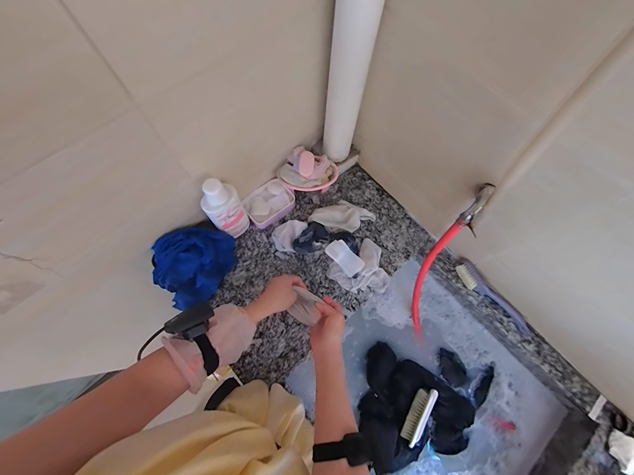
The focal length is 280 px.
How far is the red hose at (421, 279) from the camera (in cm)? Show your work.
Endpoints: (458, 219), (414, 330)
Real span ≈ 29.8 cm
Span in the image = √((458 − 414)² + (330 − 219)²) = 119 px
Depth = focal length × real span ÷ span in the image = 280 × 29.8 ÷ 119 = 70.1 cm
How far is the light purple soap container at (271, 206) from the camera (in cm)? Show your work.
Endpoints: (249, 218), (291, 190)
Real span ≈ 13.4 cm
Span in the image = √((291 − 249)² + (218 − 190)²) = 50 px
Depth = focal length × real span ÷ span in the image = 280 × 13.4 ÷ 50 = 75.0 cm
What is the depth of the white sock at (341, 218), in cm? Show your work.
Endpoints: (307, 220), (375, 216)
Real span ≈ 18.0 cm
Span in the image = √((375 − 307)² + (220 − 216)²) = 68 px
Depth = focal length × real span ÷ span in the image = 280 × 18.0 ÷ 68 = 74.1 cm
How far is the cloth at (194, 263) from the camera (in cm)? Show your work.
Endpoints: (151, 260), (237, 260)
Real span ≈ 19.7 cm
Span in the image = 237 − 151 = 86 px
Depth = focal length × real span ÷ span in the image = 280 × 19.7 ÷ 86 = 64.1 cm
